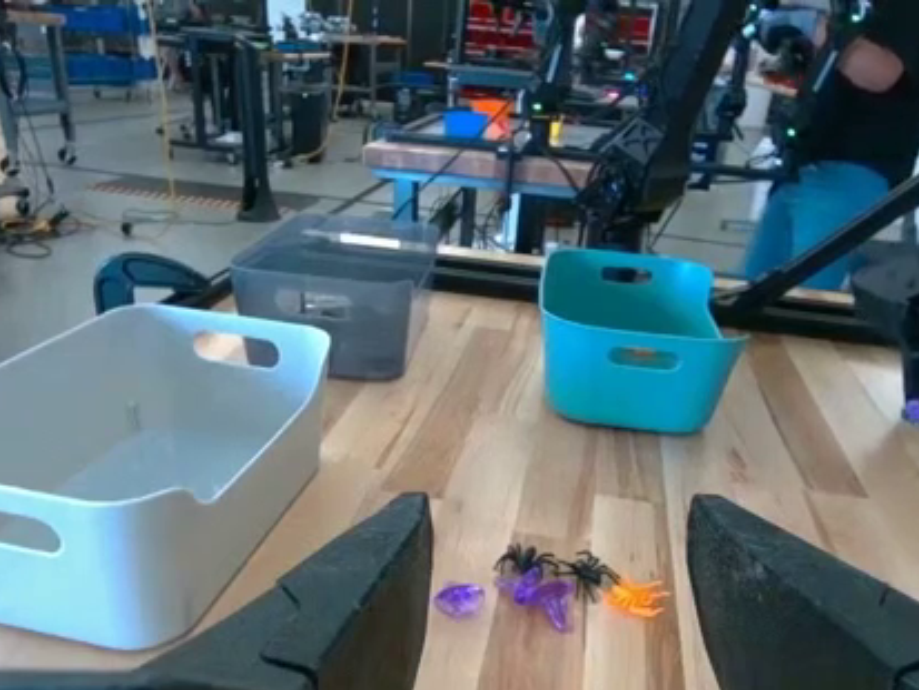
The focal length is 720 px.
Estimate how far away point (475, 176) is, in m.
1.72
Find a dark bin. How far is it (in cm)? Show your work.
Location: (330, 290)
Edges: (230, 278), (419, 307)
Size in pixels = √((419 - 230)² + (307 - 278)²) = 191 px
True size ≈ 13.7 cm
Distance from the camera = focal length × true size / size in pixels = 720 × 13.7 / 191 = 51.6 cm
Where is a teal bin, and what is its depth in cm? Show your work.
Location: (633, 337)
Edges: (544, 332), (741, 352)
Size in pixels = √((741 - 544)² + (352 - 332)²) = 198 px
True size ≈ 13.0 cm
Distance from the camera = focal length × true size / size in pixels = 720 × 13.0 / 198 = 47.3 cm
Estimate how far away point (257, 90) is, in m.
4.15
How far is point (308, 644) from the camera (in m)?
0.06
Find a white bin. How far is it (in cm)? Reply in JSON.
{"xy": [119, 466], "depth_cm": 42.3}
